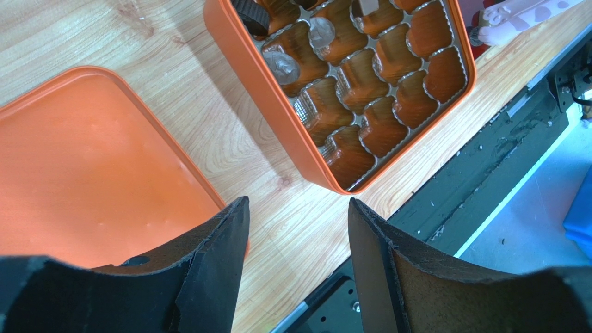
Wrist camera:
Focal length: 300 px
The vertical direction in the picture that takes the orange box at x=379, y=107 to the lid at x=105, y=190 is down.
In this photo, the way the lid at x=105, y=190 must go, left or right, to reach the orange box at x=379, y=107 is right.
